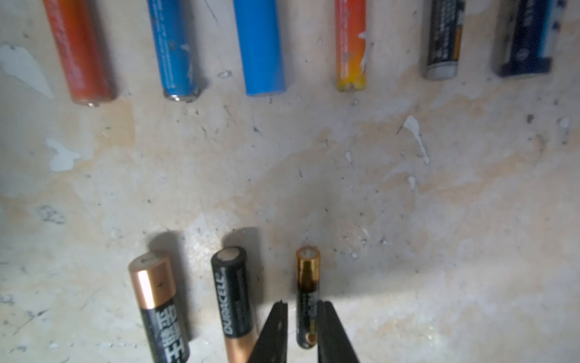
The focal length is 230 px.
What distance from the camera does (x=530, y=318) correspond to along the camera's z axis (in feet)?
0.383

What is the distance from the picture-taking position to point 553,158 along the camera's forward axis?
98mm

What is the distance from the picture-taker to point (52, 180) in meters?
0.088

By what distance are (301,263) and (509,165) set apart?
0.097m

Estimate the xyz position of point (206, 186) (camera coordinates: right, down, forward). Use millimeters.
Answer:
(-33, 2, 92)

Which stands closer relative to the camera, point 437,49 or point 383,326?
point 437,49

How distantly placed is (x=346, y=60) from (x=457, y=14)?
3.9cm

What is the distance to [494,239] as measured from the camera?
105 millimetres

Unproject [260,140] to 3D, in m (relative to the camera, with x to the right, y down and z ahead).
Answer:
(-0.011, -0.015, 0.089)

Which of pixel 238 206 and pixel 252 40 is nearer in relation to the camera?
pixel 252 40

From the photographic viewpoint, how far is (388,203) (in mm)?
98

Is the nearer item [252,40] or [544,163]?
[252,40]

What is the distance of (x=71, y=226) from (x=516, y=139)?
0.185 meters

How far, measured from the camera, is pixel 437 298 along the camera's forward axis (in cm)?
11.1

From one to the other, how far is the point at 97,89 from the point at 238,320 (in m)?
0.091

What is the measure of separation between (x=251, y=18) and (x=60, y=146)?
82mm

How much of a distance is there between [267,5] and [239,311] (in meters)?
0.100

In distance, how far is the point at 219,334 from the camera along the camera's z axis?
0.108m

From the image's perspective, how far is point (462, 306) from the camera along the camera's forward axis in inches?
4.43

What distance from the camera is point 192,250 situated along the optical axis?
97mm

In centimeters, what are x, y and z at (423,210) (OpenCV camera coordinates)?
(5.9, 1.2, 9.9)
